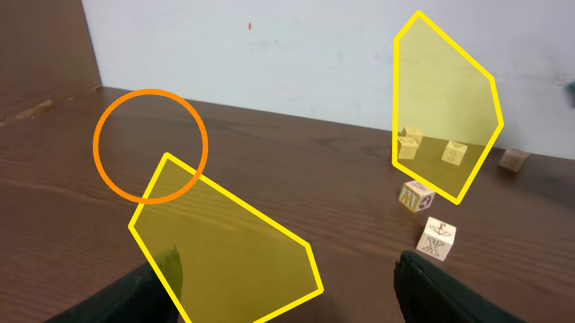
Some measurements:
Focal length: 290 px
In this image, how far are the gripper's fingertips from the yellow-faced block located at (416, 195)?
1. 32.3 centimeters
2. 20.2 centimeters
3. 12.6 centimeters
1
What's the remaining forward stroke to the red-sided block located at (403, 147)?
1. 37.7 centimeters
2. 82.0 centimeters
1
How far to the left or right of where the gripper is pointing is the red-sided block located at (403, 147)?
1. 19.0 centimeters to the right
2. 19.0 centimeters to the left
1
